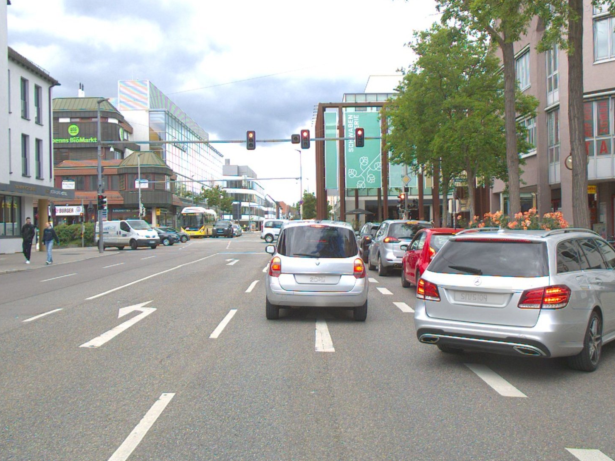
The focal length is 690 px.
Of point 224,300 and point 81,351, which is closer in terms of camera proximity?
point 81,351

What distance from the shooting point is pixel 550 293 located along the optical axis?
6.81 m

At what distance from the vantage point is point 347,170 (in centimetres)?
6886

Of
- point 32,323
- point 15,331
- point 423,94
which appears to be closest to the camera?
point 15,331

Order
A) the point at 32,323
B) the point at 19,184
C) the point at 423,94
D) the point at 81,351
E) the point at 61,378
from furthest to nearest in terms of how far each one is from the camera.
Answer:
the point at 19,184, the point at 423,94, the point at 32,323, the point at 81,351, the point at 61,378

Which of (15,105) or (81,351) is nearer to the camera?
(81,351)

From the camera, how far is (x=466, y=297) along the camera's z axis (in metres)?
7.19

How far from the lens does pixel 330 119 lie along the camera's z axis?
68.8 meters

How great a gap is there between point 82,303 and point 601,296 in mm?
9251

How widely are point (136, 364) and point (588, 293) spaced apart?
484 centimetres

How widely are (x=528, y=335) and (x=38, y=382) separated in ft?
15.6

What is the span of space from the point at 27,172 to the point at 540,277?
39.3 metres

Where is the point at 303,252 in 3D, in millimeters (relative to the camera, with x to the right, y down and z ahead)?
(-57, 336, 10783)

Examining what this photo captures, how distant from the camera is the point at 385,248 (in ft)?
66.9

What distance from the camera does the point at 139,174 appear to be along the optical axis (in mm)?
68800

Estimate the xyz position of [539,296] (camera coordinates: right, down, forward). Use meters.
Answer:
(2.32, 0.62, 6.80)

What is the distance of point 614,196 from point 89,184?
192ft

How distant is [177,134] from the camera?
127 feet

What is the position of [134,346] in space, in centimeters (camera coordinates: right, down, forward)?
(-213, 136, 848)

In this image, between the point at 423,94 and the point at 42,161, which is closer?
the point at 423,94

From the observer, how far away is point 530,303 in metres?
6.83

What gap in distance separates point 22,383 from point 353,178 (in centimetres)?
6295

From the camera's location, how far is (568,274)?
7.02 metres
